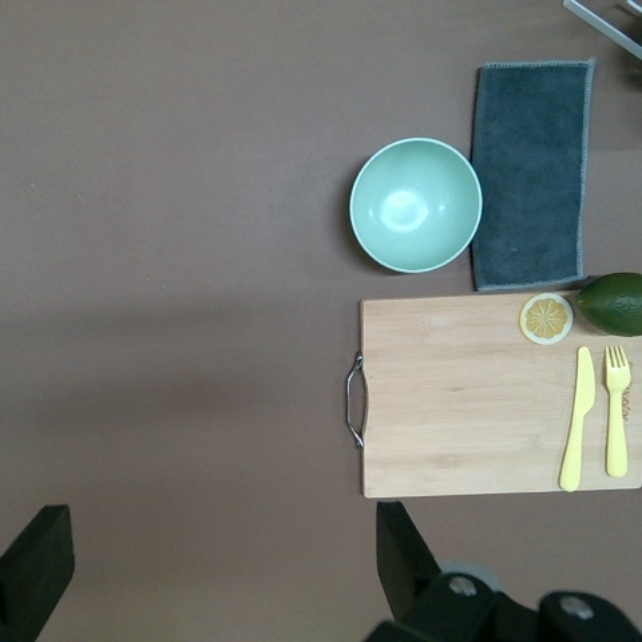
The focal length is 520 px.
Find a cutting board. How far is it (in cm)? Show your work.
Pixel: (468, 401)
Edge pixels: (503, 294), (510, 492)
Size in pixels = √((510 − 503)² + (492 − 294)²) = 198 px
Real size ≈ 23.6 cm
Depth = focal length × real size / size in pixels = 520 × 23.6 / 198 = 62.0 cm
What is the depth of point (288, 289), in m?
0.586
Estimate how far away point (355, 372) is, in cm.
59.6
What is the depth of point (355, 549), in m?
0.634
